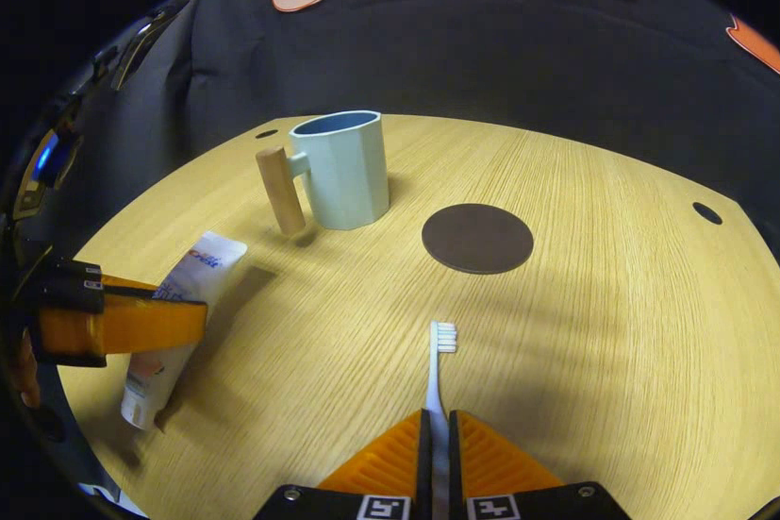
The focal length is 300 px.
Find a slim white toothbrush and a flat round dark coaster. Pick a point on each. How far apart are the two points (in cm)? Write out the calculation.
Slim white toothbrush: at (435, 391), depth ≈ 14.9 cm
Flat round dark coaster: at (477, 238), depth ≈ 23.6 cm
Gap across the image ≈ 11.0 cm
Depth gap = 23.6 − 14.9 = 8.7 cm
Distance = √(gap across the image² + depth gap²) = √(11.0² + 8.7²) = 14.0 cm
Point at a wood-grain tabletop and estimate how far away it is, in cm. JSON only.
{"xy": [629, 335], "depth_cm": 17.0}
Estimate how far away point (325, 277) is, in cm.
20.9
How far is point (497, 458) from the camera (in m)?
0.10
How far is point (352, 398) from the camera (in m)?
0.15
